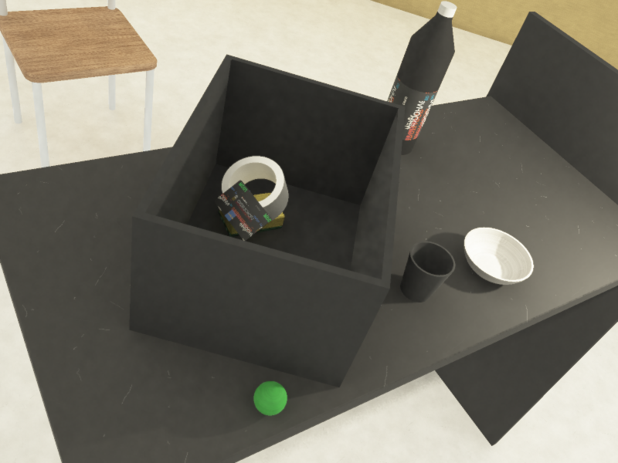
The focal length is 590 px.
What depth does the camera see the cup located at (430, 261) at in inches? The distance from the camera to the cup located at (430, 261) comes out to 38.3 in.
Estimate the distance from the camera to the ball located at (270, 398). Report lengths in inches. From where the picture was taken, the ball located at (270, 398) is about 29.2 in away.
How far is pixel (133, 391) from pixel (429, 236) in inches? The distance separating pixel (133, 391) and pixel (429, 236) is roughly 23.3 in.
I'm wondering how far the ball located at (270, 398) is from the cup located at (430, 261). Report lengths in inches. The 3D distance between the cup located at (430, 261) and the ball located at (270, 398) comes to 14.8 in.
